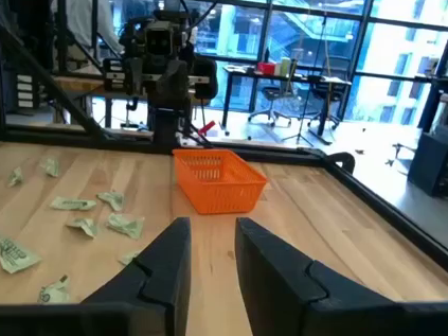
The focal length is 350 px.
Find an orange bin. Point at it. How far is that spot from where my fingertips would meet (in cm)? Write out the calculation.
Where the fingertips would meet: pixel (221, 237), depth ≈ 10.9 cm
Orange bin: pixel (221, 183), depth ≈ 48.5 cm
Forward = object depth − fingertip depth = 48.5 − 10.9 = 37.6 cm
Right of the fingertips ≈ 3.7 cm
Down from the fingertips ≈ -1.0 cm
Distance = √(forward² + right² + down²) = √(37.6² + 3.7² + (-1.0)²) = 37.8 cm
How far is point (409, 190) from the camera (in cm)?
308.7
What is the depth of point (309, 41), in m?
3.91
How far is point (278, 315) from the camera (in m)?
0.08
